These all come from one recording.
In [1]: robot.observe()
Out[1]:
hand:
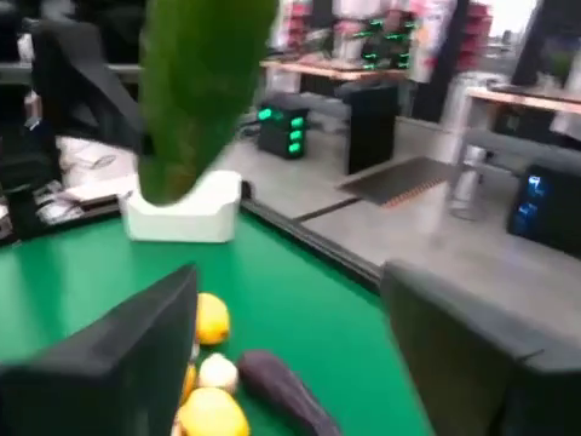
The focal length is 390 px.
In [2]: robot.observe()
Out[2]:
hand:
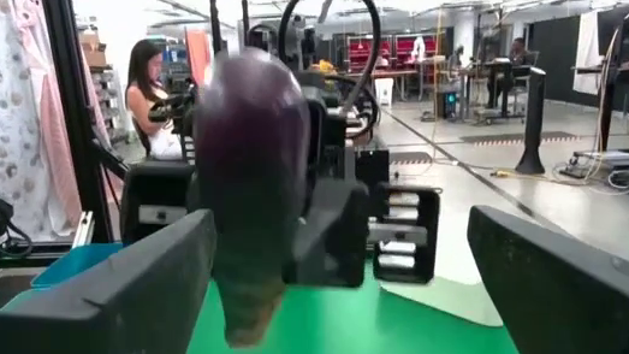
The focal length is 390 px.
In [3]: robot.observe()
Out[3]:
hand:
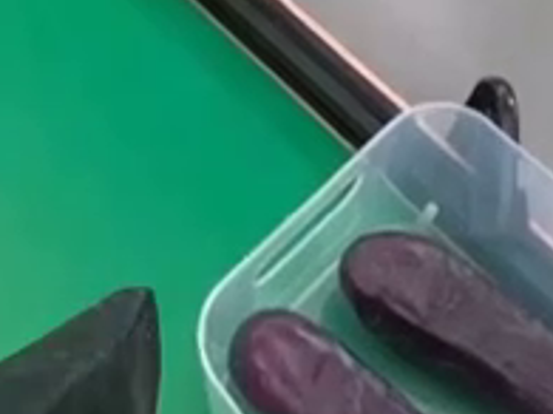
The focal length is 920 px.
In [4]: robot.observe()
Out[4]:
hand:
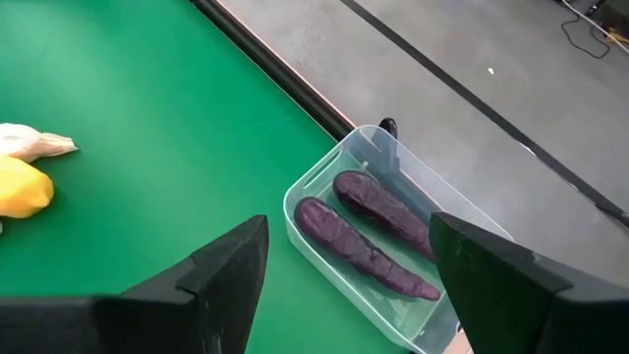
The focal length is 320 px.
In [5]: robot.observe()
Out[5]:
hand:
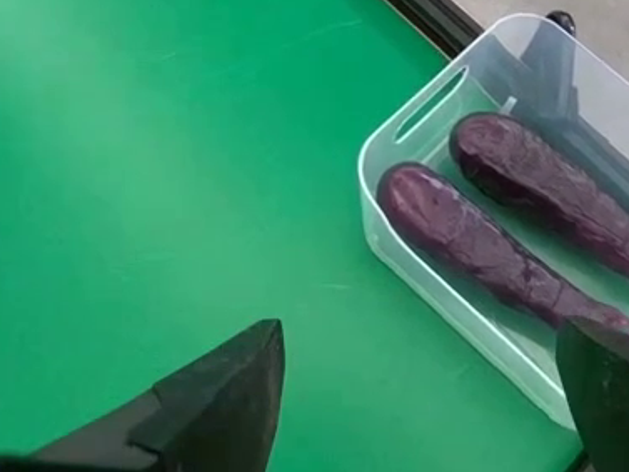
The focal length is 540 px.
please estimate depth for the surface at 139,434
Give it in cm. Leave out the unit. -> 6
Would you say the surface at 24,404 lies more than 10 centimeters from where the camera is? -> Yes
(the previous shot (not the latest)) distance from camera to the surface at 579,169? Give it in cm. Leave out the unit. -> 151
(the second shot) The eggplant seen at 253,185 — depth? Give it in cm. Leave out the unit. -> 14
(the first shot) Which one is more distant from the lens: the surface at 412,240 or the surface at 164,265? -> surface at 412,240
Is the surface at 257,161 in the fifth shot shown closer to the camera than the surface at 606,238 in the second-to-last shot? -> Yes
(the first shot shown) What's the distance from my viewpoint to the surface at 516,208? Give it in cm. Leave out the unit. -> 256
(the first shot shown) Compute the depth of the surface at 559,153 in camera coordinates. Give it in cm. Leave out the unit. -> 242
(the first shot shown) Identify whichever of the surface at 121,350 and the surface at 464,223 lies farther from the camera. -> surface at 464,223
